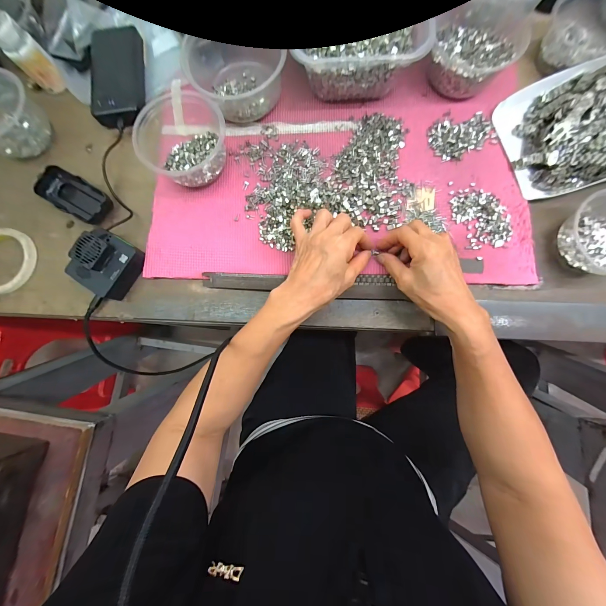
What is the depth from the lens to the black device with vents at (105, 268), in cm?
35.2
